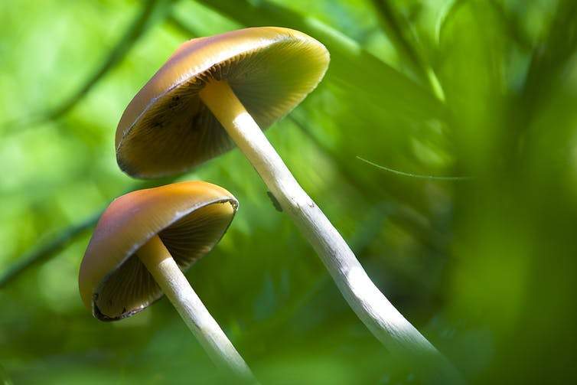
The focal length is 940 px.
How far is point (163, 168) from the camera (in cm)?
18.7
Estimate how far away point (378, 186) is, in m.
0.206
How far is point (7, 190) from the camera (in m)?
0.221
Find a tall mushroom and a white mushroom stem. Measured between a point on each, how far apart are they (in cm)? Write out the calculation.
Tall mushroom: pixel (239, 114), depth ≈ 17.2 cm
White mushroom stem: pixel (317, 227), depth ≈ 16.8 cm
Difference in the image plane ≈ 2.5 cm
Depth difference = 17.2 - 16.8 = 0.4 cm
Distance = √(difference in the image plane² + depth difference²) = √(2.5² + 0.4²) = 2.5 cm
